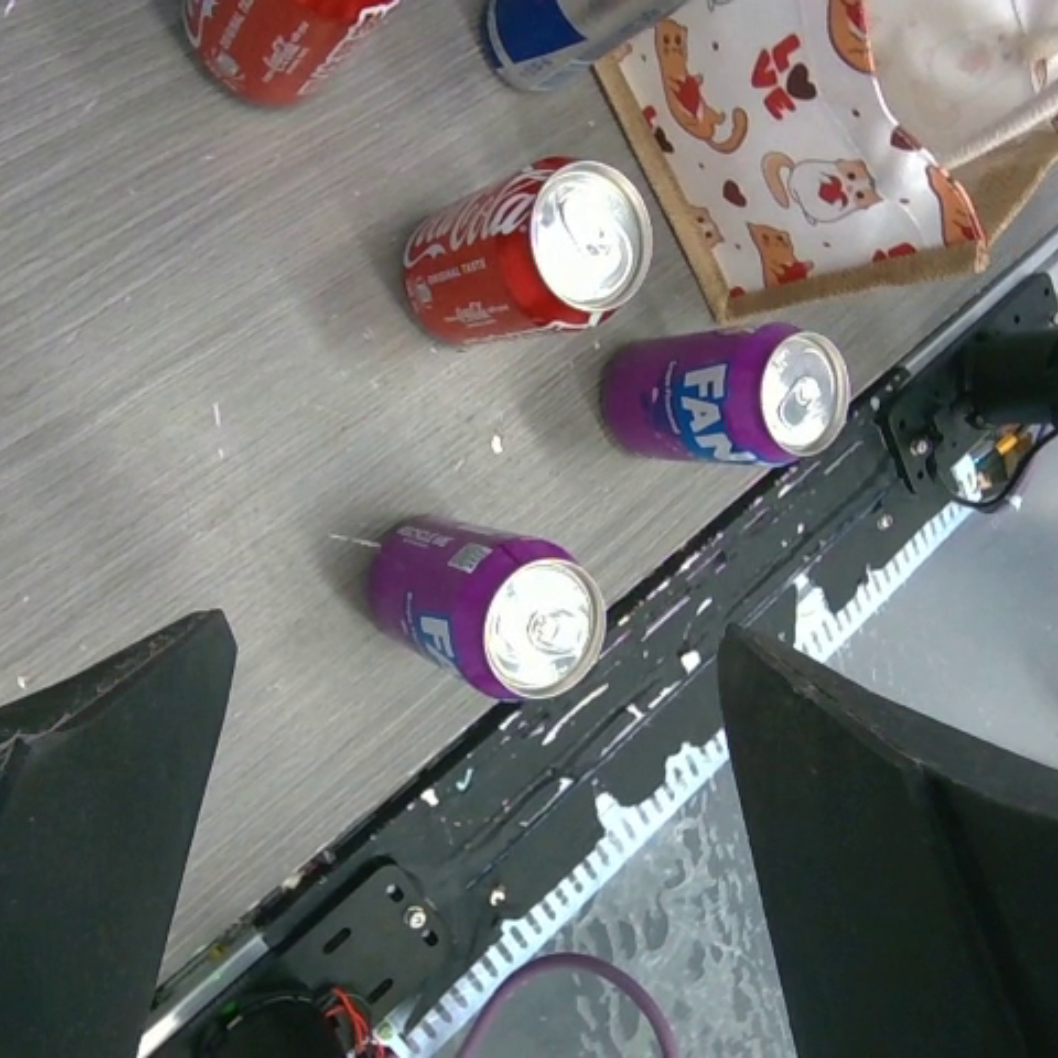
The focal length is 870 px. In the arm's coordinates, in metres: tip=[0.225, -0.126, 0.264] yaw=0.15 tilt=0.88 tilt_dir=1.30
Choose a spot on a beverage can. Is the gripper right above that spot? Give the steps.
Beverage can: pixel (541, 42)
Spot straight below the gripper: (214, 515)
Gap right in the picture ≈ 0.136 m
Gap up in the picture ≈ 0.210 m
Picture right, in the arm's axes = (cos(yaw), sin(yaw)) = (cos(0.15), sin(0.15)) = (0.989, 0.149)
Picture up, in the arm's axes = (-sin(yaw), cos(yaw)) = (-0.149, 0.989)
Move = gap right × picture right + gap up × picture up = 0.136 × (0.989, 0.149) + 0.210 × (-0.149, 0.989) = (0.103, 0.228) m
Target = tip + move = (0.225, -0.126) + (0.103, 0.228) = (0.328, 0.102) m
Distance to move = √(0.103² + 0.228²) = 0.250 m
Lined up (within 0.02 m)? 0.250 ≥ 0.02, so no
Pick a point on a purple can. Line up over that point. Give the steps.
Purple can: pixel (501, 607)
Spot straight below the gripper: (214, 515)
Gap right in the picture ≈ 0.084 m
Gap up in the picture ≈ -0.027 m
Picture right, in the arm's axes = (cos(yaw), sin(yaw)) = (cos(0.15), sin(0.15)) = (0.989, 0.149)
Picture up, in the arm's axes = (-sin(yaw), cos(yaw)) = (-0.149, 0.989)
Move = gap right × picture right + gap up × picture up = 0.084 × (0.989, 0.149) + (-0.027) × (-0.149, 0.989) = (0.087, -0.014) m
Target = tip + move = (0.225, -0.126) + (0.087, -0.014) = (0.312, -0.140) m
Distance to move = √(0.087² + (-0.014)²) = 0.088 m
Lined up to begin with (within 0.02 m)? 0.088 ≥ 0.02, so no
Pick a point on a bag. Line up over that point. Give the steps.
Bag: pixel (801, 197)
Spot straight below the gripper: (214, 515)
Gap right in the picture ≈ 0.247 m
Gap up in the picture ≈ 0.148 m
Picture right, in the arm's axes = (cos(yaw), sin(yaw)) = (cos(0.15), sin(0.15)) = (0.989, 0.149)
Picture up, in the arm's axes = (-sin(yaw), cos(yaw)) = (-0.149, 0.989)
Move = gap right × picture right + gap up × picture up = 0.247 × (0.989, 0.149) + 0.148 × (-0.149, 0.989) = (0.222, 0.183) m
Target = tip + move = (0.225, -0.126) + (0.222, 0.183) = (0.447, 0.057) m
Distance to move = √(0.222² + 0.183²) = 0.288 m
Lined up to begin with (within 0.02 m)? 0.288 ≥ 0.02, so no
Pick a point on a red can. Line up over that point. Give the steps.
Red can: pixel (545, 252)
Spot straight below the gripper: (214, 515)
Gap right in the picture ≈ 0.099 m
Gap up in the picture ≈ 0.102 m
Picture right, in the arm's axes = (cos(yaw), sin(yaw)) = (cos(0.15), sin(0.15)) = (0.989, 0.149)
Picture up, in the arm's axes = (-sin(yaw), cos(yaw)) = (-0.149, 0.989)
Move = gap right × picture right + gap up × picture up = 0.099 × (0.989, 0.149) + 0.102 × (-0.149, 0.989) = (0.083, 0.116) m
Target = tip + move = (0.225, -0.126) + (0.083, 0.116) = (0.308, -0.010) m
Distance to move = √(0.083² + 0.116²) = 0.143 m
Lined up to begin with (within 0.02 m)? 0.143 ≥ 0.02, so no
